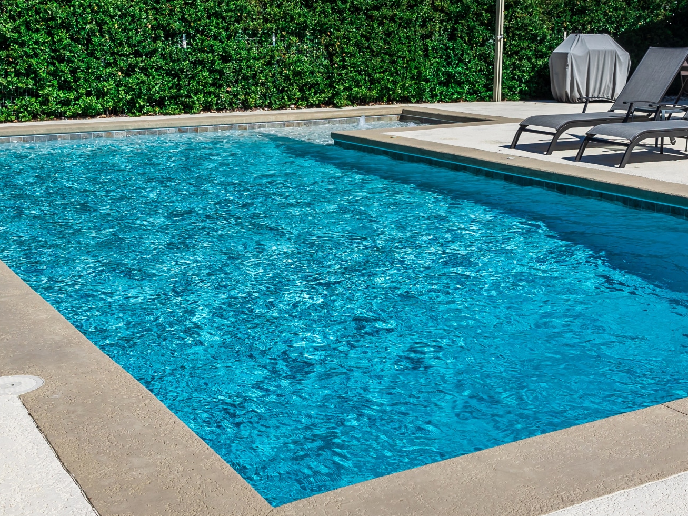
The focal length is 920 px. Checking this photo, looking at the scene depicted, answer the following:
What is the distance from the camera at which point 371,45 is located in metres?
16.3

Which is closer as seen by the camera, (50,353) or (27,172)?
(50,353)

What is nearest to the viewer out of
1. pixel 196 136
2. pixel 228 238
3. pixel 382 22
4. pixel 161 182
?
pixel 228 238

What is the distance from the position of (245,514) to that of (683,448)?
4.61ft

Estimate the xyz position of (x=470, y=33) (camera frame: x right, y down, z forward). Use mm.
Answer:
(2380, -4195, 17220)

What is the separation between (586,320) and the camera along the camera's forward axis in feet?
17.7

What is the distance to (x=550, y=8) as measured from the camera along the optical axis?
1776cm

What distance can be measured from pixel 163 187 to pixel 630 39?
1242 centimetres

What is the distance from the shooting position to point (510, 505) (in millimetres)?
2550

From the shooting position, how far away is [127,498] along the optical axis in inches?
103

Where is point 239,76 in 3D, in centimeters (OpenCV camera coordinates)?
(-175, -304, 1548)

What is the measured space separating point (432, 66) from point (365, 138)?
19.4 ft

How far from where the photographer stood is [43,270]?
6571mm

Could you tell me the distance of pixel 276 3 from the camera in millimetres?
15470

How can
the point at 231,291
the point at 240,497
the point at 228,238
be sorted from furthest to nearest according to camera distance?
the point at 228,238 > the point at 231,291 > the point at 240,497

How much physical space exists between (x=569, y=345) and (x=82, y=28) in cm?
1120

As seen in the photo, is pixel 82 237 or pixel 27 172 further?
pixel 27 172

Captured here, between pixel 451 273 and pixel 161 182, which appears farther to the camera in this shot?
pixel 161 182

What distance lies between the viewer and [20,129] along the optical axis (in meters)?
13.0

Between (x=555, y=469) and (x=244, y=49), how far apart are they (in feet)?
43.9

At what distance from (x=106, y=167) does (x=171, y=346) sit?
20.5ft

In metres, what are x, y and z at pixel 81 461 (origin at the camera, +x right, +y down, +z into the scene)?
(-0.82, 0.63, 2.85)

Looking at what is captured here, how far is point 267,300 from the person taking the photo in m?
5.83
